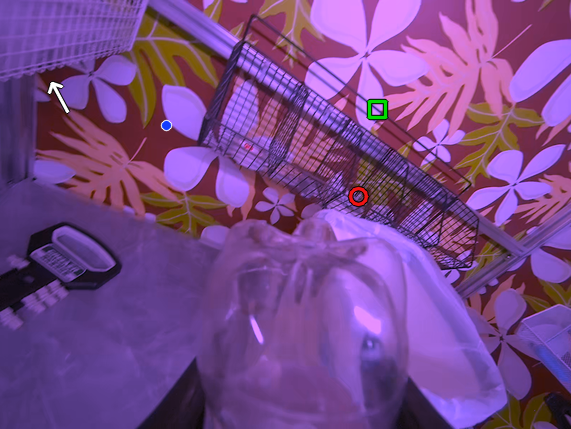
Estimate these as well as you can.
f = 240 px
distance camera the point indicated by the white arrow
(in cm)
41.3 cm
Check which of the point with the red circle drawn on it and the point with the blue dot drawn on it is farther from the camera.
the point with the red circle drawn on it
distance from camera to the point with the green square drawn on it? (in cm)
46.1 cm
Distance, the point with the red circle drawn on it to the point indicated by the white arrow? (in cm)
61.8 cm
